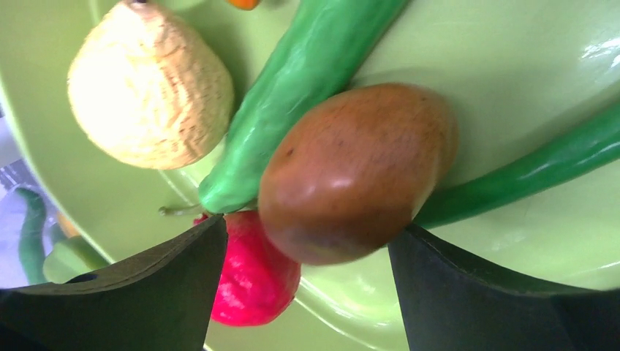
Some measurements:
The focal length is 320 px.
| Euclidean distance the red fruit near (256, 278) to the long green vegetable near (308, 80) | 0.11 metres |
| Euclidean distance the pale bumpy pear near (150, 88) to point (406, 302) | 0.13 metres |
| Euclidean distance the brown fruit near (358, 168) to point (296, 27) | 0.06 metres |
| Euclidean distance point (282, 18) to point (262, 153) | 0.06 metres |
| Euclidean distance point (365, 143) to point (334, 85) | 0.04 metres |
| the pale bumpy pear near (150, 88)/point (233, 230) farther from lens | point (233, 230) |
